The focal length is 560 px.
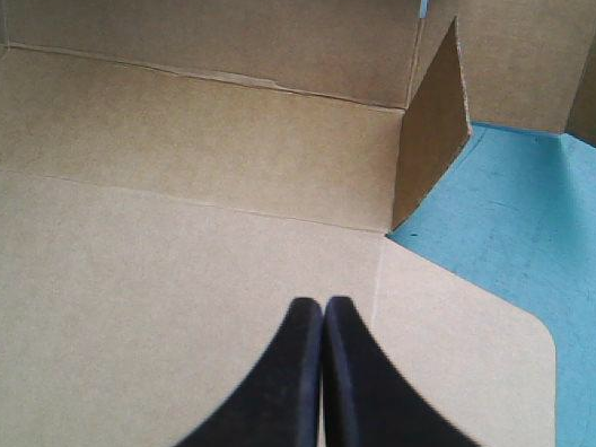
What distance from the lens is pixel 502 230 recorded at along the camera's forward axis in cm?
33.4

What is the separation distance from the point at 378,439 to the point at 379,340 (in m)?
0.239

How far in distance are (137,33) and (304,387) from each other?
334mm

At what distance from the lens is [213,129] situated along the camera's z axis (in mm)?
359

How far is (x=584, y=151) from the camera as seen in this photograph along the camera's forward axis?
355 millimetres

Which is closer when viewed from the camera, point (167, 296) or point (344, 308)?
point (344, 308)

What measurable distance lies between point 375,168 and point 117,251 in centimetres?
16.1

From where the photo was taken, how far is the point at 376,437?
0.071 meters

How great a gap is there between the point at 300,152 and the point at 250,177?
0.119 ft

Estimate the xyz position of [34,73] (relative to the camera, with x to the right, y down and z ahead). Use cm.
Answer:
(-17.6, -10.0, 37.5)

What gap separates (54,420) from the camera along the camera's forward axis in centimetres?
28.7

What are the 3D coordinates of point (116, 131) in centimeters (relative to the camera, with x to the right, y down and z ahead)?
(-11.5, -5.9, 35.7)

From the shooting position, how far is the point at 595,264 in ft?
1.068

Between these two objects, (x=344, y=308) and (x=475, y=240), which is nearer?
(x=344, y=308)

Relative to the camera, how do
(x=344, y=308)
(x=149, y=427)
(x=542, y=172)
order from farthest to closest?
1. (x=542, y=172)
2. (x=149, y=427)
3. (x=344, y=308)

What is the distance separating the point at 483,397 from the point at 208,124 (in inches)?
8.98

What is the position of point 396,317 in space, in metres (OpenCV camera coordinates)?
(0.055, 0.052, 0.310)

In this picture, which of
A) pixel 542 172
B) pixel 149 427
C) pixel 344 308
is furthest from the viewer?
pixel 542 172

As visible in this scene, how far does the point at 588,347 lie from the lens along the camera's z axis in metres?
0.307

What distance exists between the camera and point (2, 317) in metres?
0.308

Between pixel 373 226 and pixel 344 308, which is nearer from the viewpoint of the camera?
pixel 344 308

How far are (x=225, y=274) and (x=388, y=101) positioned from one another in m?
0.158

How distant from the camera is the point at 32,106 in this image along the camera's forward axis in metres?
0.364
